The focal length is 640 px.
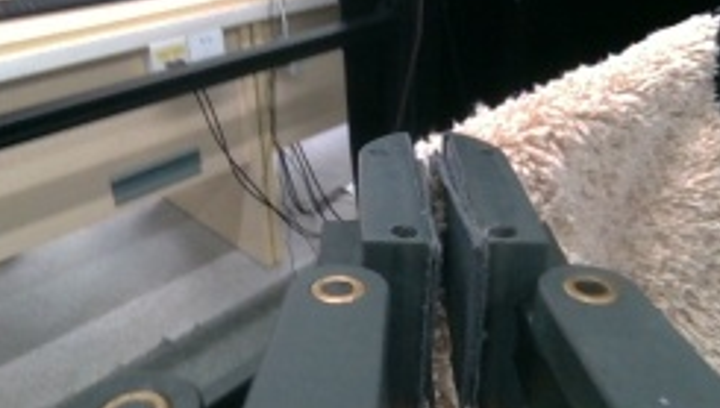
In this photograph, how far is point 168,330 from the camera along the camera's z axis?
1531 millimetres

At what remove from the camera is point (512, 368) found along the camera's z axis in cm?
8.1

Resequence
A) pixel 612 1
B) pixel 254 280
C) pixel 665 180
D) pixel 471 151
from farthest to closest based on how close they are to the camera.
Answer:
1. pixel 254 280
2. pixel 612 1
3. pixel 665 180
4. pixel 471 151

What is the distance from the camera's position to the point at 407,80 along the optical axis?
4.331ft

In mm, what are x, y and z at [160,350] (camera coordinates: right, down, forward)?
(-452, 330, 1467)

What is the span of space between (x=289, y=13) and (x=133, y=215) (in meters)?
0.881

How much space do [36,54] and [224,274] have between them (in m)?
0.795

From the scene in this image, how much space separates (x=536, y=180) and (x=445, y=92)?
131.0cm

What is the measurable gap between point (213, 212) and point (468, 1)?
0.966 metres

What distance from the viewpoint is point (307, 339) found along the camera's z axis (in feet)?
0.203

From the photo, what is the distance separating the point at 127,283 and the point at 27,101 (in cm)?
69.1

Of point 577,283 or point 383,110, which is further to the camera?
point 383,110

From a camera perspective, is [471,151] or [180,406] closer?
[180,406]

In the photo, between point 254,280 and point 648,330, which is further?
point 254,280

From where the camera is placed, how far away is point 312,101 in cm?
162.6

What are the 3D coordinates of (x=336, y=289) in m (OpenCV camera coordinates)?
(-0.003, 0.009, 0.070)

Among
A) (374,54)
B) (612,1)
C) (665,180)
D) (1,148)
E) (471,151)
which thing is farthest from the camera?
(374,54)

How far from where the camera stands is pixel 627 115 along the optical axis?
5.79 inches

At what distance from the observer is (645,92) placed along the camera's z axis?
0.151 meters

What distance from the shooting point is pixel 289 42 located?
1105 millimetres

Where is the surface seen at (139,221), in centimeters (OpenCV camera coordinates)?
(-66.9, 5.1, 194.1)

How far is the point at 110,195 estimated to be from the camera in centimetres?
134.0

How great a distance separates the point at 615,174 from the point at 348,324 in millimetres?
108
